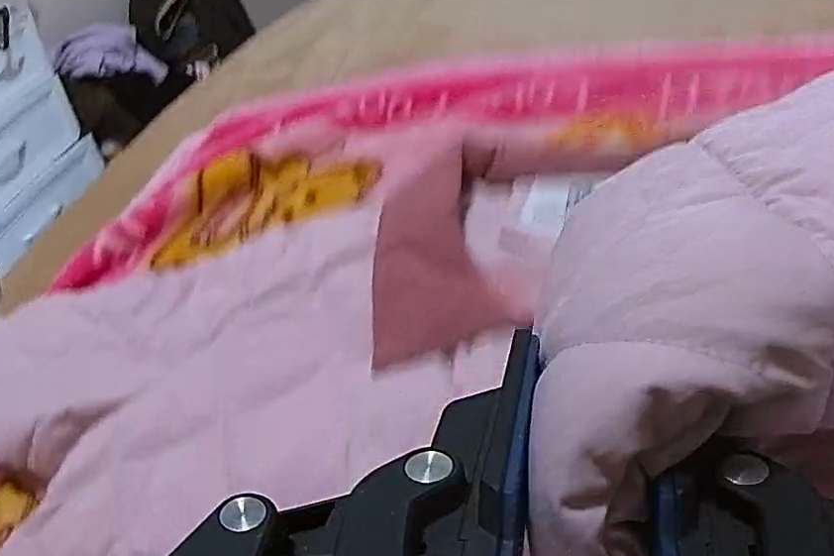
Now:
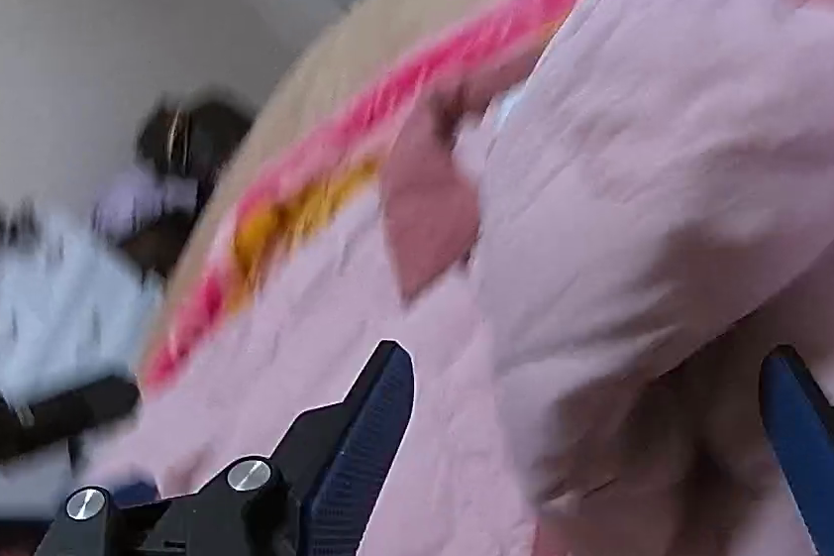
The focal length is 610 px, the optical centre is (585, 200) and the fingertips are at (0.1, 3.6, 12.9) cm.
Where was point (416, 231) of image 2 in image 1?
[407, 297]
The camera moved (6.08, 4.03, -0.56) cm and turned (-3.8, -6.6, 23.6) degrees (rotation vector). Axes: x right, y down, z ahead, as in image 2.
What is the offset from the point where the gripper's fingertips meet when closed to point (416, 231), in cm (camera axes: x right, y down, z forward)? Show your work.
Match in image 1: (407, 297)
Lens distortion: small
Without the rotation = (407, 297) rotated by (3.8, 6.6, -23.6) degrees = (524, 302)
Parallax in x = 524 - 416 = 108 px
Pixels from centre = 524 - 585 = -61 px
Depth = (focal length × move right - pixels from centre × move ahead) / parallax = (610 × 6.08 - (-61) × (-0.56)) / 108 = (3708.8 - 34.16) / 108 = 3674.64 / 108 = 34.0 cm
Right of the camera ≈ -9.7 cm
Down from the camera ≈ 1.8 cm
From the fingertips = (right, down, depth) - fingertips = (-9.7, 1.8, 34.0) - (0.1, 3.6, 12.9) = (-9.8, -1.8, 21.1) cm
Between the fingers? no
